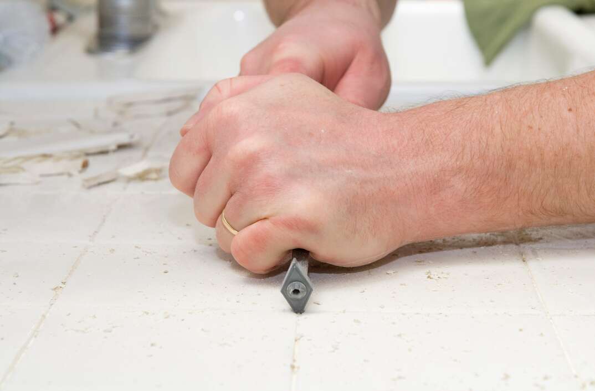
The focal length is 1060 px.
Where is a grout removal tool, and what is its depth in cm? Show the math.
Position in the image: (297, 281)
Edges: (296, 313), (299, 248)
Size in pixels = √((299 − 296)² + (313 − 248)²) = 65 px
Real size ≈ 3.0 cm
Depth = focal length × real size ÷ size in pixels = 1060 × 3.0 ÷ 65 = 48.9 cm
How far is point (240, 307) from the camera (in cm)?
50.2
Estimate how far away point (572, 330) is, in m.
0.479
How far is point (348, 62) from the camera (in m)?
0.636
